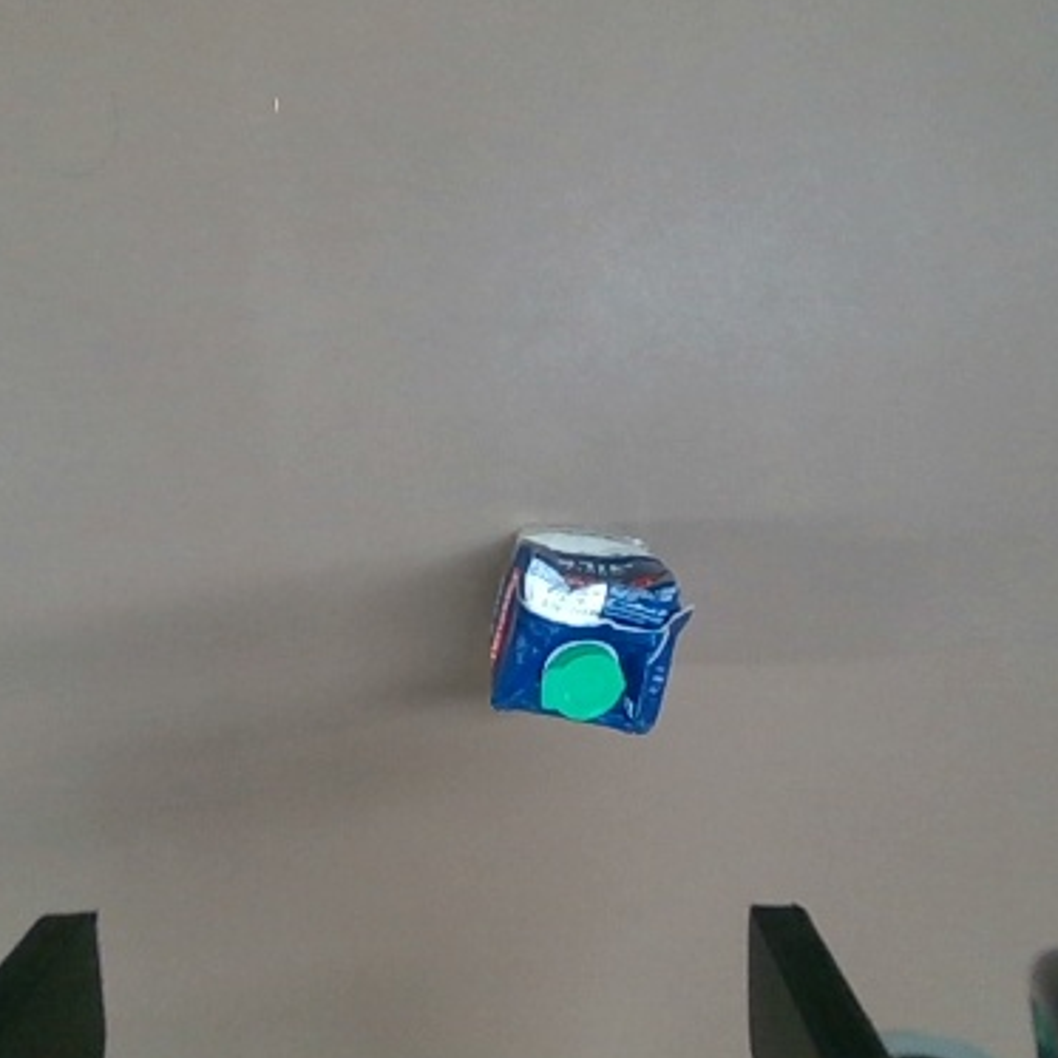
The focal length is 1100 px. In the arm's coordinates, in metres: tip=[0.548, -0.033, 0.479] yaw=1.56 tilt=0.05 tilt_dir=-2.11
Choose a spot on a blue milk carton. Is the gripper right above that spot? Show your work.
Blue milk carton: at (588, 605)
Spot straight below the gripper: (510, 555)
Error right in the image ≈ 0.037 m
Error up in the image ≈ 0.002 m
Image right, in the arm's axes = (cos(yaw), sin(yaw)) = (cos(1.56), sin(1.56)) = (0.011, 1.000)
Image up, in the arm's axes = (-sin(yaw), cos(yaw)) = (-1.000, 0.011)
Move = error right × image right + error up × image up = 0.037 × (0.011, 1.000) + 0.002 × (-1.000, 0.011) = (-0.002, 0.037) m
Target = tip + move = (0.548, -0.033) + (-0.002, 0.037) = (0.546, 0.004) m
Length of the move = √((-0.002)² + 0.037²) = 0.037 m
Lined up (within 0.02 m)? 0.037 ≥ 0.02, so no
